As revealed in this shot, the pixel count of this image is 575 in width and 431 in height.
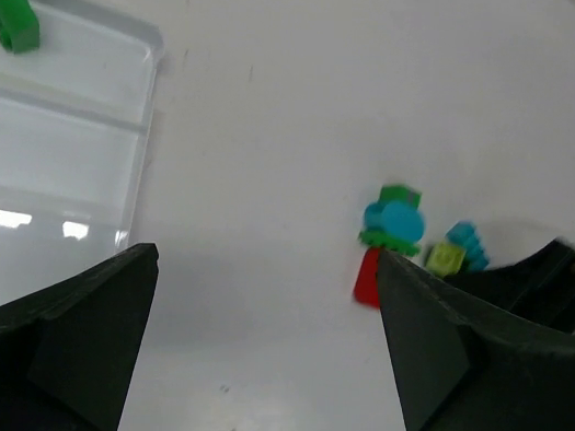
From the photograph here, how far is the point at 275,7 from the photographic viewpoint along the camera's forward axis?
0.42m

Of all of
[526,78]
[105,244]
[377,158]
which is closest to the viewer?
[105,244]

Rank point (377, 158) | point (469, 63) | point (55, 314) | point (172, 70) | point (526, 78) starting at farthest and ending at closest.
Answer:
point (526, 78), point (469, 63), point (377, 158), point (172, 70), point (55, 314)

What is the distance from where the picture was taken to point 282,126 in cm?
42.4

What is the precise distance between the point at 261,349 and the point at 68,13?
329 mm

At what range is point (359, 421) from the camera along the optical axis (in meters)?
0.47

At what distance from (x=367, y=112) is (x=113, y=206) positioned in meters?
0.29

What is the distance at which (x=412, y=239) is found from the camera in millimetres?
467

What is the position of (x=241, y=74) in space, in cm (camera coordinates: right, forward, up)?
(-4.4, 40.4, 13.3)

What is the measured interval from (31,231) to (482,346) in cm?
32.8

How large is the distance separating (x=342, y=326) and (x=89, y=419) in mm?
378

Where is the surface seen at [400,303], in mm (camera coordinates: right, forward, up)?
(31, 118, -24)

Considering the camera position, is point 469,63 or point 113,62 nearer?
point 113,62

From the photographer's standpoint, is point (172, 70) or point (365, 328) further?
point (365, 328)

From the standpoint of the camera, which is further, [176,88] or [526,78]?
[526,78]

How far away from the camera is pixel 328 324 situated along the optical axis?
1.467 ft

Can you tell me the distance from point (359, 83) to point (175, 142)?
221 millimetres

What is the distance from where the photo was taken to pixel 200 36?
1.261 feet

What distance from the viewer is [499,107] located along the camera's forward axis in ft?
1.97

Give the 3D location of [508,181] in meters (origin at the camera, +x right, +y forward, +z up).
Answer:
(0.311, 0.605, 0.048)

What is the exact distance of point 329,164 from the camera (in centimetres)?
45.2

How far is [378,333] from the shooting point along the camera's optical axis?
48.0cm

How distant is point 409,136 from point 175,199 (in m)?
0.29
